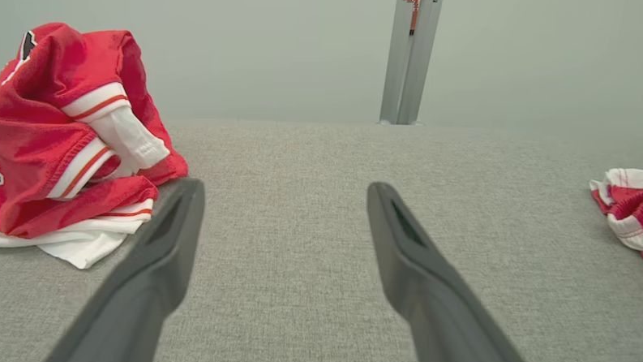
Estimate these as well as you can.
Tell me how far into the scene pixel (229,302) sits, measured from the camera. Measure in centimetres.
23.9 cm

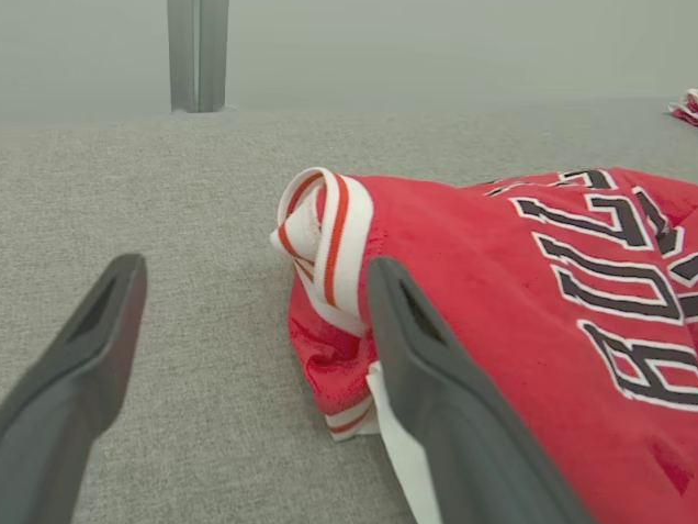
Tell me how far into the scene pixel (641,364) sits, measured from the camera. Measure in centimetres.
20.3 cm

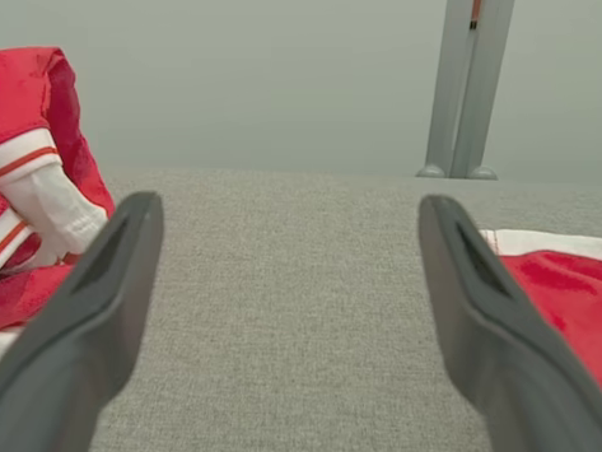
Tell me how far into the scene pixel (238,50) sits, measured from the camera. Measure in centimetres.
74.9 cm

